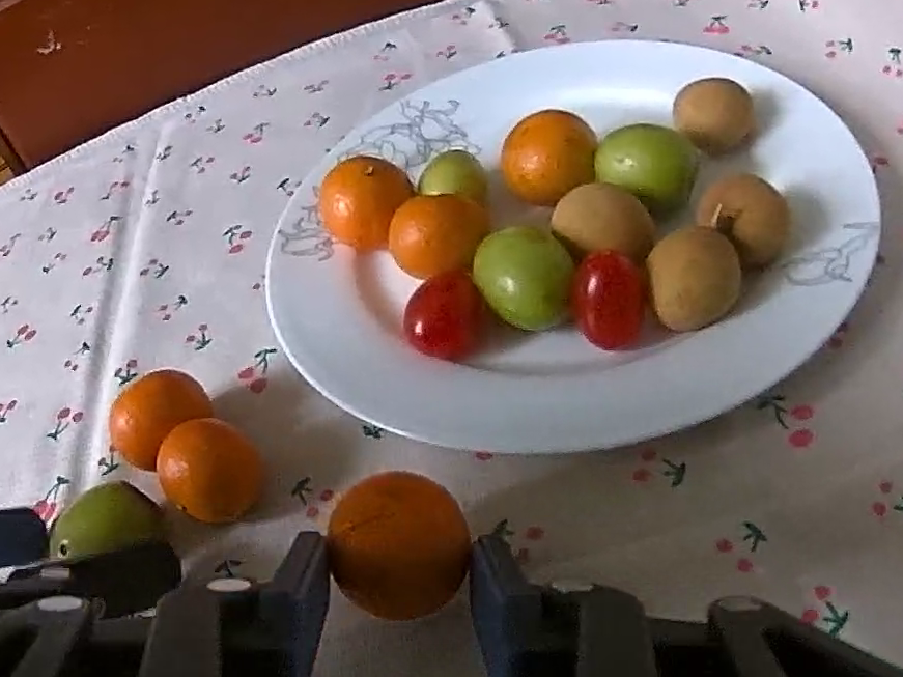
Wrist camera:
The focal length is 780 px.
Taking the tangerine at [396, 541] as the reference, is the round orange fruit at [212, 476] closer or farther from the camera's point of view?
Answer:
farther
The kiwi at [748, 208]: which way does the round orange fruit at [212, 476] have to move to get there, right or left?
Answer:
right
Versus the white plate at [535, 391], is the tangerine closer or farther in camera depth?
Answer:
closer
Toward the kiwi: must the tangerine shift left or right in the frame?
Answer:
right
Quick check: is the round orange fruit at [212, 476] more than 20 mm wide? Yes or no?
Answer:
Yes
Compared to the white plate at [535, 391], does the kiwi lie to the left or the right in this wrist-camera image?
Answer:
right
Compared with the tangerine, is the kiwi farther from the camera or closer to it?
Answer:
farther
